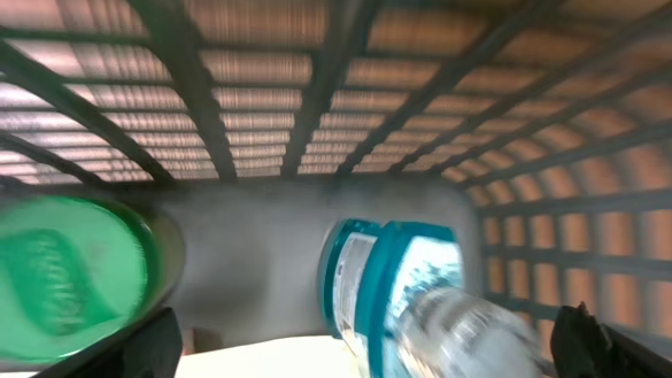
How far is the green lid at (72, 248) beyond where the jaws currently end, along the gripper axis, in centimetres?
5.2cm

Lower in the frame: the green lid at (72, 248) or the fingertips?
the fingertips

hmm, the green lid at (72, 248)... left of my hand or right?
left

